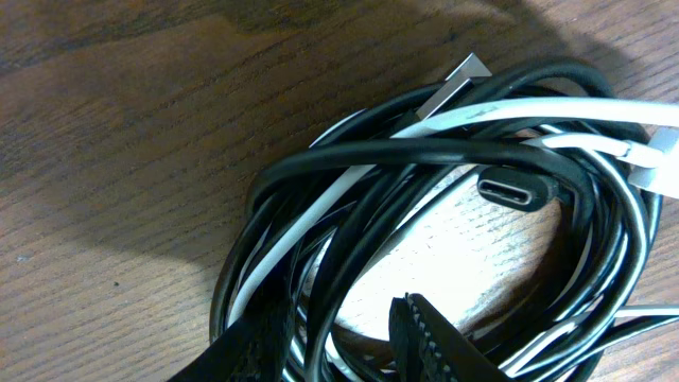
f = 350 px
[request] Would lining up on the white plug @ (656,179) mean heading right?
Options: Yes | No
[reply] Yes
